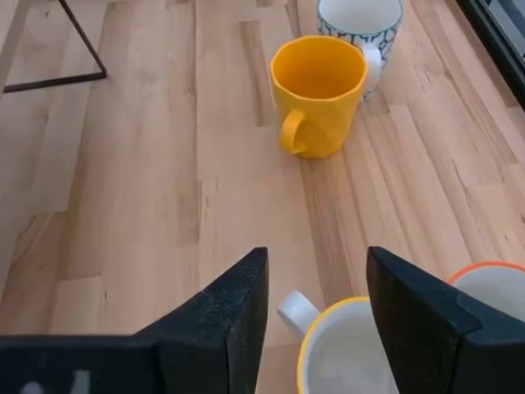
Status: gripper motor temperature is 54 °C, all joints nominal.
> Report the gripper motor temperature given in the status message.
54 °C
> teleop here, will the orange mug at pixel (317, 81) fit between the pads at 20 cm open? Answer in JSON.
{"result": true}
> What's the end-to-end length of the orange mug at pixel (317, 81)? (Unit: centimeters) Answer in JSON.
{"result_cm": 12.3}
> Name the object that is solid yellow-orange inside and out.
a mug
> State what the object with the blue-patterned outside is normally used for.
holding drinks
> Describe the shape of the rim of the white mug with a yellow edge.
round
